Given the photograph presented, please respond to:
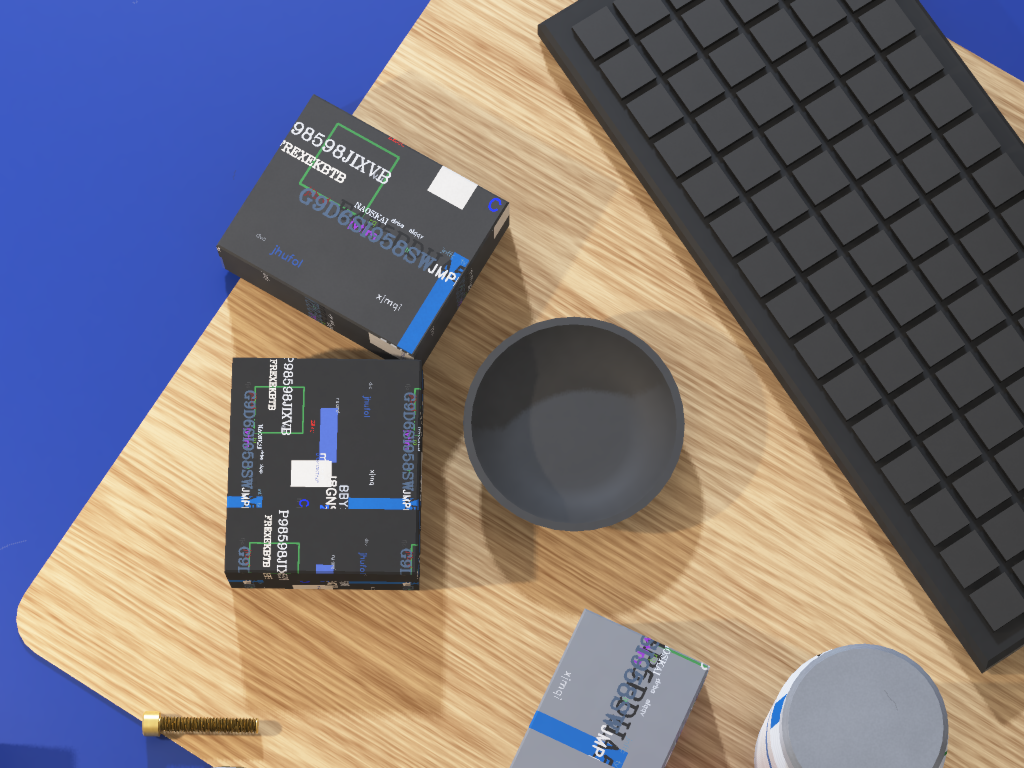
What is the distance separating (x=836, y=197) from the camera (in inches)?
45.35

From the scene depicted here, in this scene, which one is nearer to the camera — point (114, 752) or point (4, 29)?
point (114, 752)

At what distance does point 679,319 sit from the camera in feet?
3.785

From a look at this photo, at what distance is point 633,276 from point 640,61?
8.3cm

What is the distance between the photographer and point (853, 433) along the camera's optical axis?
112.8cm

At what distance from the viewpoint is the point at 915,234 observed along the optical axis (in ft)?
3.756

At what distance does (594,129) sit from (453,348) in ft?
0.341

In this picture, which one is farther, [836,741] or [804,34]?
[804,34]

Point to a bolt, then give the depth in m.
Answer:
[195, 724], 1.106 m

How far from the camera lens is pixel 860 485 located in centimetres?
112.4

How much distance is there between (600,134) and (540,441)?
126 mm

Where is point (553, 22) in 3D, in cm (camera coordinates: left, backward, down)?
(-1.6, -117.0, -14.0)

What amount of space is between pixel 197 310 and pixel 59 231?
6.3cm

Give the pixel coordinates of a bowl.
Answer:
(573, 424)

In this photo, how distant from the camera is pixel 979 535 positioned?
1.117 meters

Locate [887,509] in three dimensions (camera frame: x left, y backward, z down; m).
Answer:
(-0.139, -1.120, 0.047)

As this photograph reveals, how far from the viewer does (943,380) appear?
1130mm

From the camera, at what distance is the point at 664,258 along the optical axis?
3.806 ft

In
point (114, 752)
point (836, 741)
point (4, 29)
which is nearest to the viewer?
point (836, 741)
